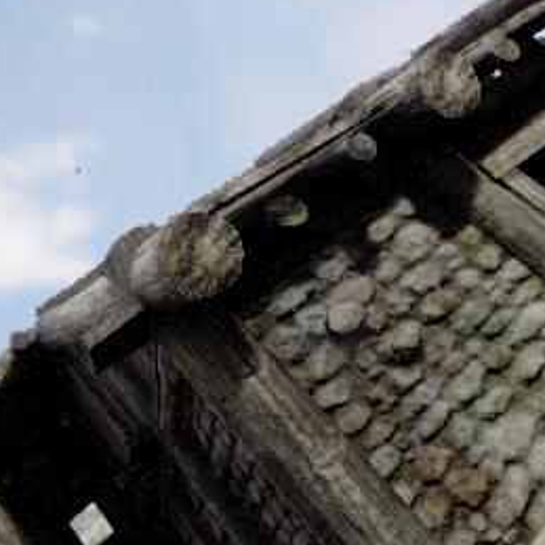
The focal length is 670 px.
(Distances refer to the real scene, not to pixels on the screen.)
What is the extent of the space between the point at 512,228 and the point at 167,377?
302 cm

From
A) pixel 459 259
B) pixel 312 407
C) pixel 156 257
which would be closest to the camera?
pixel 156 257

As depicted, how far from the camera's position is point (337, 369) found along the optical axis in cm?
472

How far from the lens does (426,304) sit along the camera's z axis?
5134 mm

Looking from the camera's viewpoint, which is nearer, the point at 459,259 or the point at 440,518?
the point at 440,518

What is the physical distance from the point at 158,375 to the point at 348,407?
206 centimetres

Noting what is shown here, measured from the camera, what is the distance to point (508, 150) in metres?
6.19

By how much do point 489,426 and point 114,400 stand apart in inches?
211

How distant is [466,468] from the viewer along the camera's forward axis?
4391 mm

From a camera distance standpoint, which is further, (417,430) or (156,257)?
(417,430)

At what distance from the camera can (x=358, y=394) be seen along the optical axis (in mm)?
4622

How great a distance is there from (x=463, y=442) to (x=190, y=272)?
2111 millimetres

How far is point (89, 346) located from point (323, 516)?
6.06 ft

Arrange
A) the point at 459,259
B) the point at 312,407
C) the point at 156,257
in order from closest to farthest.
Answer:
1. the point at 156,257
2. the point at 312,407
3. the point at 459,259

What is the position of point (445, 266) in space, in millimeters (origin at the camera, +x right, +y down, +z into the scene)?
(1322, -46, 5346)

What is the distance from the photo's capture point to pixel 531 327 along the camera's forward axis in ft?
16.7

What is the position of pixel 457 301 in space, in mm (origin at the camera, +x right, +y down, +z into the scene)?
(1371, 225, 5167)

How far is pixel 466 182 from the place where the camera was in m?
5.64

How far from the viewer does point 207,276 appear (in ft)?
13.6

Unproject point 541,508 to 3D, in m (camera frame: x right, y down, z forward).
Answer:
(1.65, 1.46, 4.29)

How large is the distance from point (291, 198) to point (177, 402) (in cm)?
218

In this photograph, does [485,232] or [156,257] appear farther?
[485,232]

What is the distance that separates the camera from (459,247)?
5.46m
